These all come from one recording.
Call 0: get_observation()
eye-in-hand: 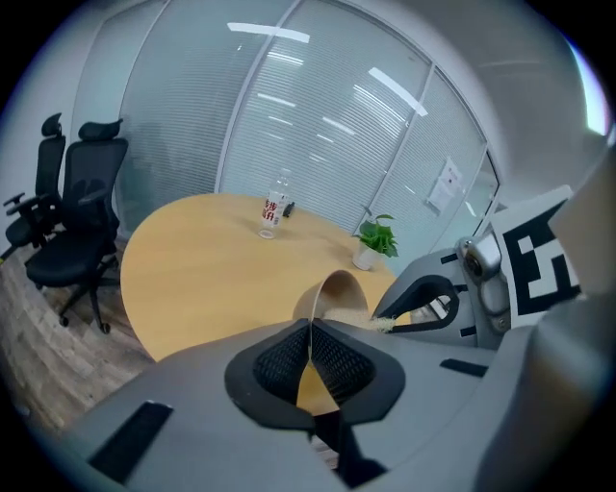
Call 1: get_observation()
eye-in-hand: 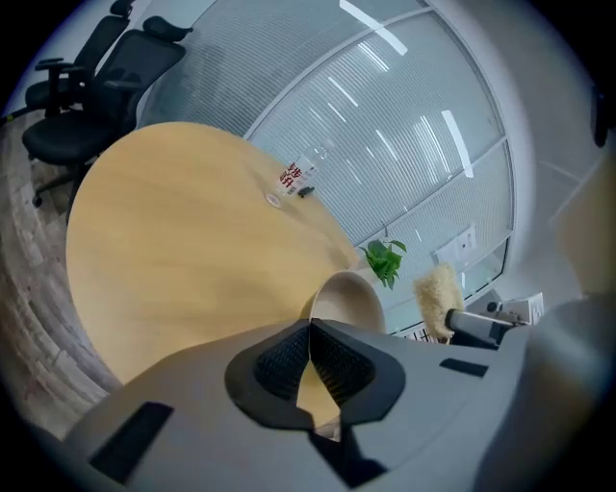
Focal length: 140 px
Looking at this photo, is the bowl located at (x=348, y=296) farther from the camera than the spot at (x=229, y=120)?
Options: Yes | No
No

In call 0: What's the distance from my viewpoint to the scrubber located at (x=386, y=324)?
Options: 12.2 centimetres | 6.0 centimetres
12.2 centimetres

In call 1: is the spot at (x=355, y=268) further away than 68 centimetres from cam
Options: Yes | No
No

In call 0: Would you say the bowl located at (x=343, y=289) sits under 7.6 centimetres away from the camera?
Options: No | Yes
No

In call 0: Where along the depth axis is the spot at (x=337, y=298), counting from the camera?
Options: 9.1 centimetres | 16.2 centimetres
16.2 centimetres

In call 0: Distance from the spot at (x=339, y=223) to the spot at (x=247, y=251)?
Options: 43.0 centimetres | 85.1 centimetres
85.1 centimetres

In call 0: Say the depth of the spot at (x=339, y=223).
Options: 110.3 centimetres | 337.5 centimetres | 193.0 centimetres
110.3 centimetres

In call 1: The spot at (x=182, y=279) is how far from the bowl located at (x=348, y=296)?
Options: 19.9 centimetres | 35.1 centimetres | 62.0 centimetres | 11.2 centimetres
19.9 centimetres

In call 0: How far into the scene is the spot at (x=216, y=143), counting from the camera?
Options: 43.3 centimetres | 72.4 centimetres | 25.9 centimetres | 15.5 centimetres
72.4 centimetres

